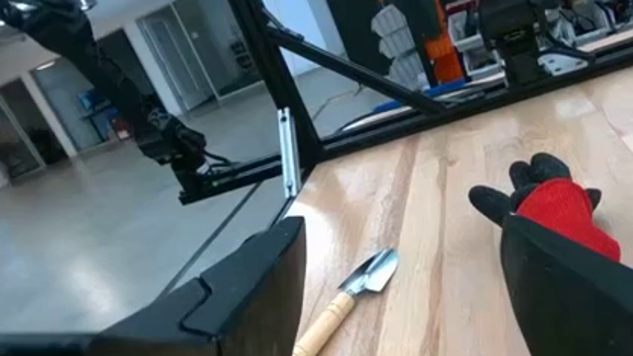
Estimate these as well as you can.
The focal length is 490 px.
If the gripper sweeps from the far right of the camera view to the far left, does it pass the wooden handle near (309, 346) before or after passing its current position?
A. before
B. after

B

With a horizontal ruler's zero at the left edge of the photo, which has the smaller reading, the wooden handle near (309, 346) or the red glove near (548, 200)?
A. the wooden handle
B. the red glove

A

